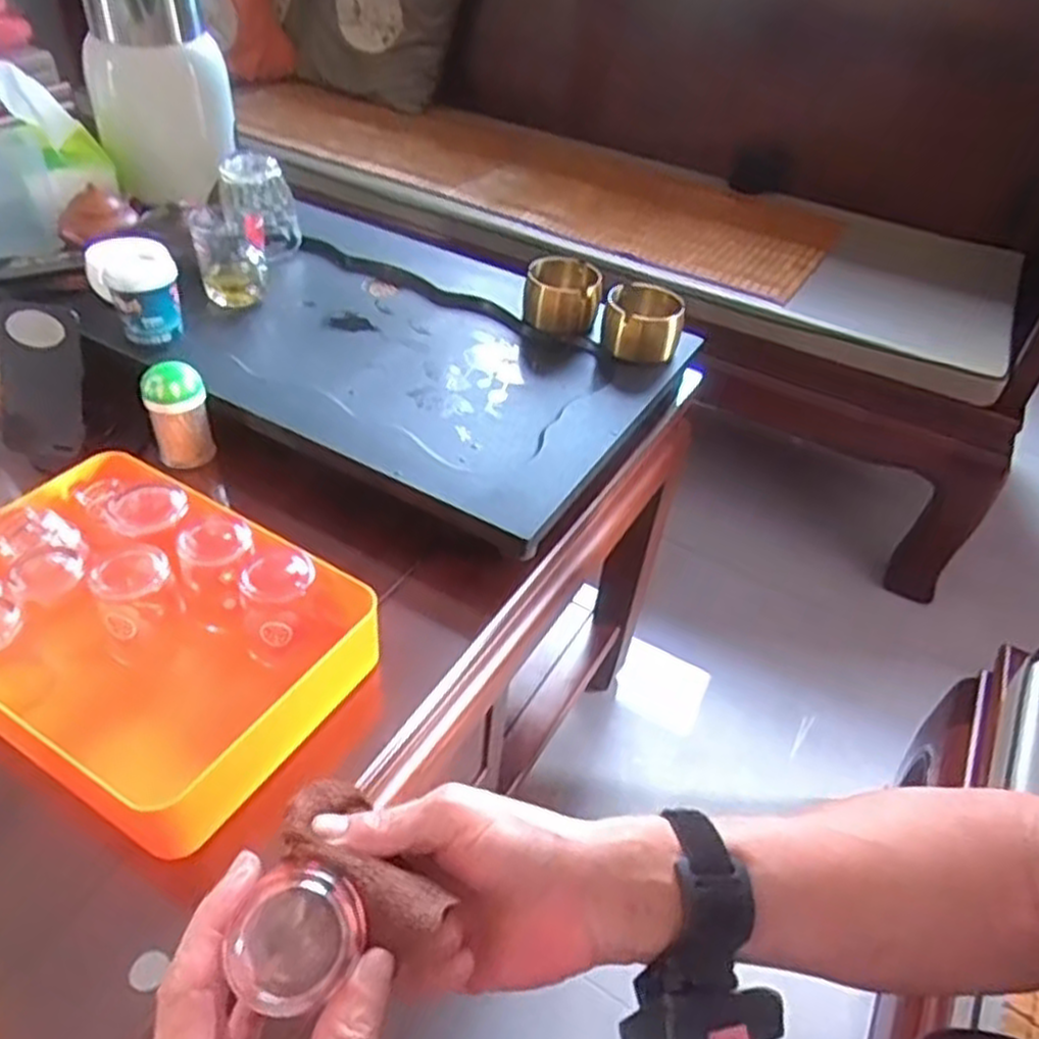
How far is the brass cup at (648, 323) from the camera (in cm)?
80.0
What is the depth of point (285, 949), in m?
0.29
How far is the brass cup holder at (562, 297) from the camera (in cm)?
83.0
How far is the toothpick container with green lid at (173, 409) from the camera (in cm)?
68.9
